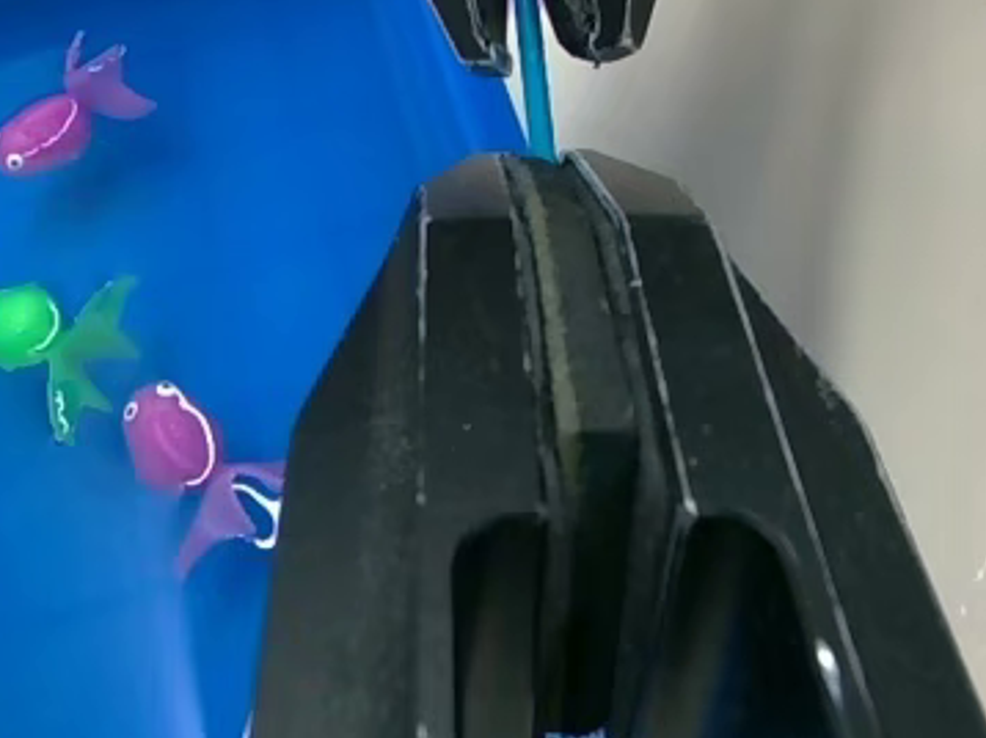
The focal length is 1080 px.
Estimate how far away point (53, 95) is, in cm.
26.3
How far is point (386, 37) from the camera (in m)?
0.27
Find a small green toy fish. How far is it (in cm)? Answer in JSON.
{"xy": [12, 329], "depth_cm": 22.0}
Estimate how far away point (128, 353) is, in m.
0.22
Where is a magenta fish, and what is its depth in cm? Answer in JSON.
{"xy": [172, 439], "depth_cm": 21.2}
